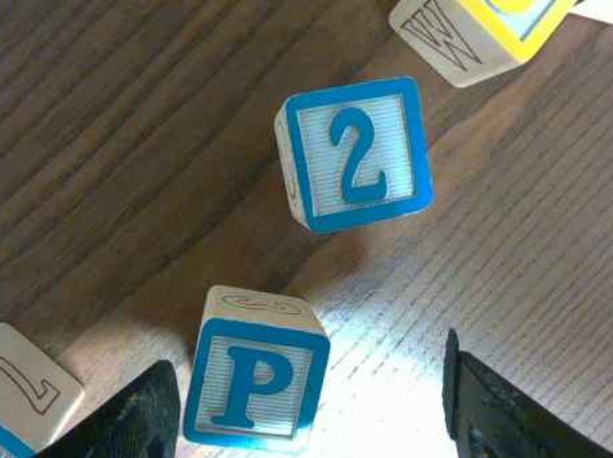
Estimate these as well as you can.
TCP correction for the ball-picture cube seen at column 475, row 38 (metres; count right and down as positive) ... (0.039, -0.072)
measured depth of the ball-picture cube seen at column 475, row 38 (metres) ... 0.099
